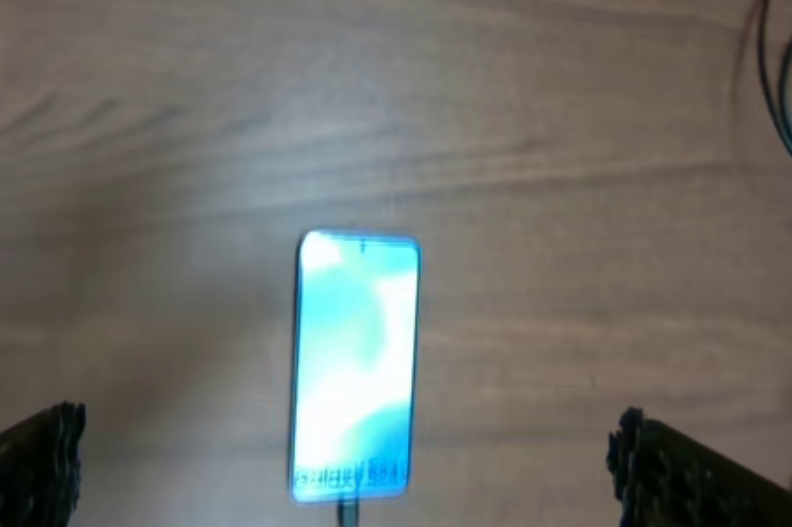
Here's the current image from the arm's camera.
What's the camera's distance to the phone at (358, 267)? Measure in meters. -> ~0.342 meters
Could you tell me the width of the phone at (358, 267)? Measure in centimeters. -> ~7.4 centimeters
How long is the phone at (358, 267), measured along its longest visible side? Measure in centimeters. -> ~16.3 centimeters
